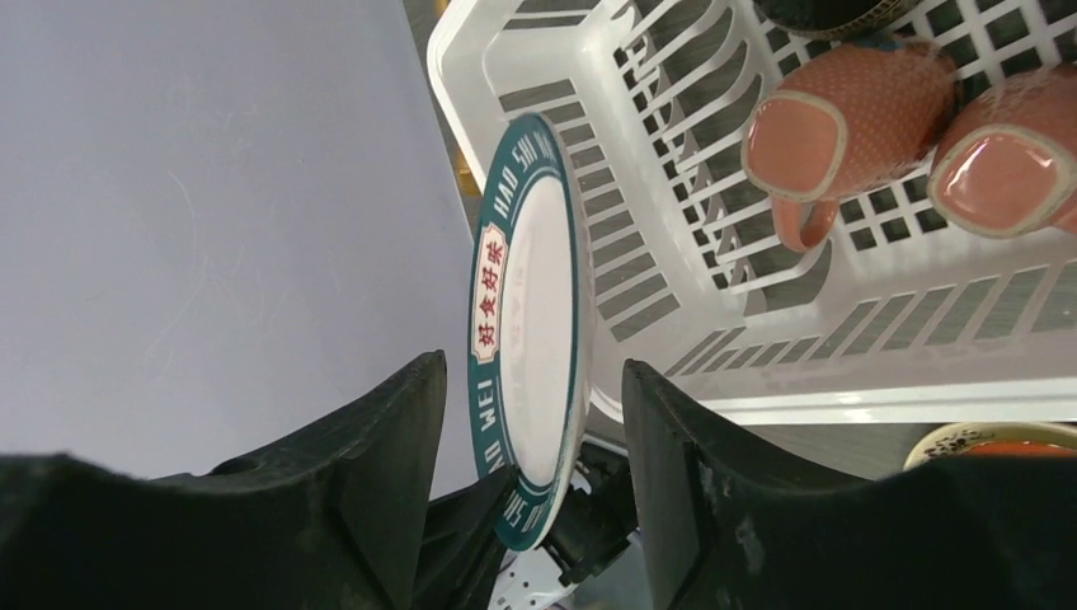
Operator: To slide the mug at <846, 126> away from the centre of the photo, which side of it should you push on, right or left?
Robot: left
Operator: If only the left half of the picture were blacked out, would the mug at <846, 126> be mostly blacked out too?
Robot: no
